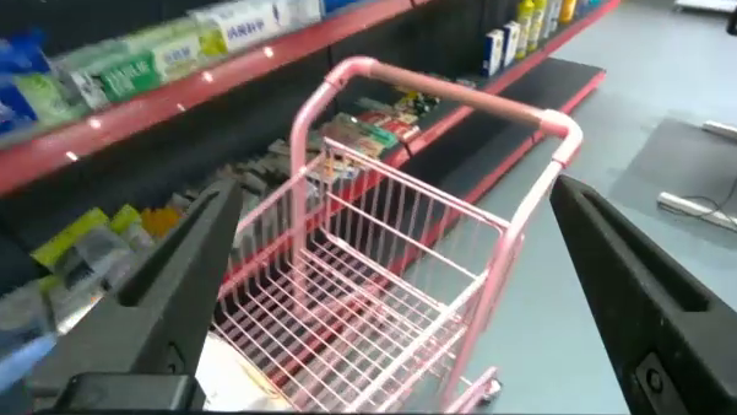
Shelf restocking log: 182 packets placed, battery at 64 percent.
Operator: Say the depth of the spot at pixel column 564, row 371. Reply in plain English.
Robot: Depth: 1179 mm.
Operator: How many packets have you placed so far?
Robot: 182 packets
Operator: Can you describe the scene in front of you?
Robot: You are in a store-like space with a pink wire shopping cart standing in front of you. Shelves with red edges run along the left and hold packets, boxes and bottles. The floor is a plain grey-blue, and your open dark jaws show on both sides of the view.
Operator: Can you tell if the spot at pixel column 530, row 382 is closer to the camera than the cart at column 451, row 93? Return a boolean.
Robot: false
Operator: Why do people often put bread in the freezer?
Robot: Freezing bread keeps it from going stale or mouldy for much longer.
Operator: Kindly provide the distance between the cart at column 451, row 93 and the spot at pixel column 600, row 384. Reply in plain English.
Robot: I get 1000 mm.
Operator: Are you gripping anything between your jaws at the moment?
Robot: No, your dark jaws are open and don't appear to be holding anything.
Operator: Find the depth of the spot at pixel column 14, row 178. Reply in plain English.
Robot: I'd estimate 513 mm.
